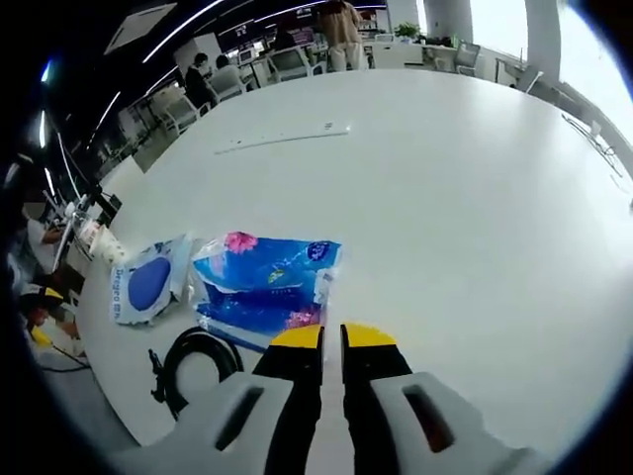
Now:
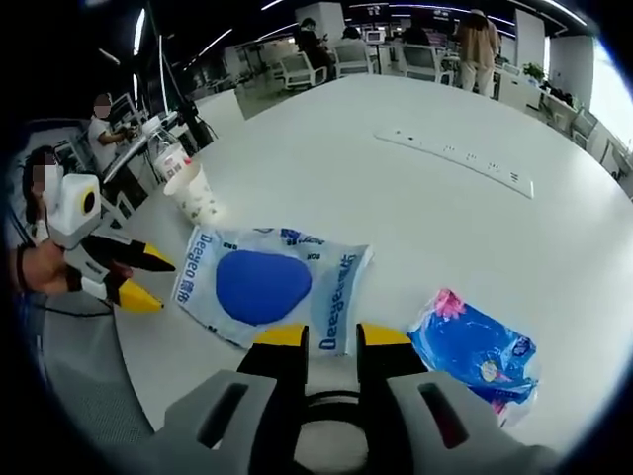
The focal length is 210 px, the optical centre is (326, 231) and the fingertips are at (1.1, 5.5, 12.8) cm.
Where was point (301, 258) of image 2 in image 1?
[163, 255]
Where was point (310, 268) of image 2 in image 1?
[167, 258]
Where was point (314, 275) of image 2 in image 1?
[171, 261]
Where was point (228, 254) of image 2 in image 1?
[132, 275]
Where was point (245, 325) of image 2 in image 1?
[145, 309]
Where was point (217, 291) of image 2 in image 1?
[130, 300]
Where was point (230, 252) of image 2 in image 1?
[133, 273]
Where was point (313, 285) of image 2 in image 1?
[171, 267]
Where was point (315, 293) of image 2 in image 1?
[172, 271]
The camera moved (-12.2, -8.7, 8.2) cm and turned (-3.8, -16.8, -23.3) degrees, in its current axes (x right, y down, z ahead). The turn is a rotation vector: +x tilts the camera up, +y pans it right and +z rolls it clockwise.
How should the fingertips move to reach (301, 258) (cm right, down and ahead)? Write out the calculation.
In image 1: (163, 255)
Lens distortion: too large to triangulate
Estimated depth ≈ 20.1 cm
Right of the camera ≈ -2.5 cm
Down from the camera ≈ 2.7 cm
Offset = (right, down, depth) - fingertips = (-2.5, 2.7, 20.1) - (1.1, 5.5, 12.8) = (-3.6, -2.8, 7.3) cm
Between the fingers? no
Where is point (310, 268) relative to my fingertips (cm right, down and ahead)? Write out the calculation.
In image 1: (167, 258)
Lens distortion: too large to triangulate
Estimated depth ≈ 19.2 cm
Right of the camera = (x - centre x) × depth / focal length = (310 - 326) × 19.2 / 210 = -1.5 cm
Down from the camera = (y - centre y) × depth / focal length = (268 - 231) × 19.2 / 210 = 3.4 cm
Offset = (right, down, depth) - fingertips = (-1.5, 3.4, 19.2) - (1.1, 5.5, 12.8) = (-2.6, -2.1, 6.4) cm
Between the fingers? no
